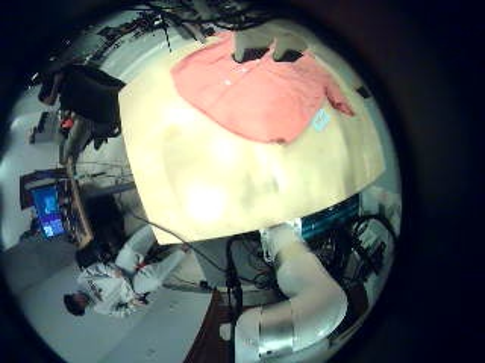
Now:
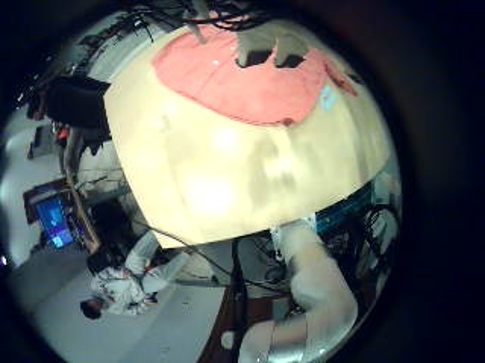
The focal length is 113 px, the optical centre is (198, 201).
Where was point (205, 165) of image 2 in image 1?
[207, 171]
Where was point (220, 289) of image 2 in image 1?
[208, 294]
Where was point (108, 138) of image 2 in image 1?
[113, 135]
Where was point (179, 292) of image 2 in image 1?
[167, 296]
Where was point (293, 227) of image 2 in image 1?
[280, 230]
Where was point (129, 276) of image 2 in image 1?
[119, 273]
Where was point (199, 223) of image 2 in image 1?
[197, 222]
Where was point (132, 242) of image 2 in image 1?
[122, 241]
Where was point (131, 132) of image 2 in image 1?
[141, 133]
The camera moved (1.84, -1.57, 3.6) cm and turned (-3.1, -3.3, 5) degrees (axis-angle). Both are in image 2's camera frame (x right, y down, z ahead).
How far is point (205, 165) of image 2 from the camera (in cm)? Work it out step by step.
Same point in image 1: (207, 171)
Lens distortion: small
With the camera's turn undone = (207, 171) rotated by (3.1, 3.3, -5) degrees = (211, 163)
Disparity in x = 211 − 205 = 6 px, too small to triangulate
Estimated depth ≈ 25.4 cm
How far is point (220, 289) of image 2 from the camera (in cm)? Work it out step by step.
Same point in image 1: (208, 294)
Lens distortion: too large to triangulate
Estimated depth ≈ 135.2 cm
